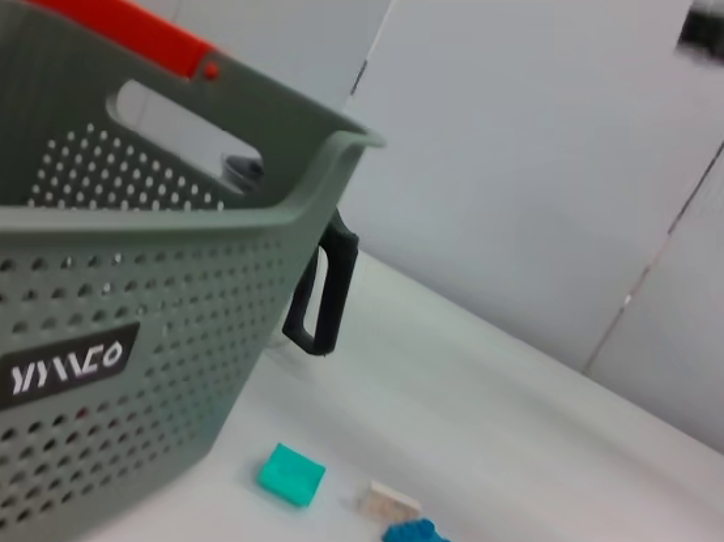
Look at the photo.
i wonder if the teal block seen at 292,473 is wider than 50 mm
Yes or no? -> no
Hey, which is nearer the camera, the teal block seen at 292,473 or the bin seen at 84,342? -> the bin
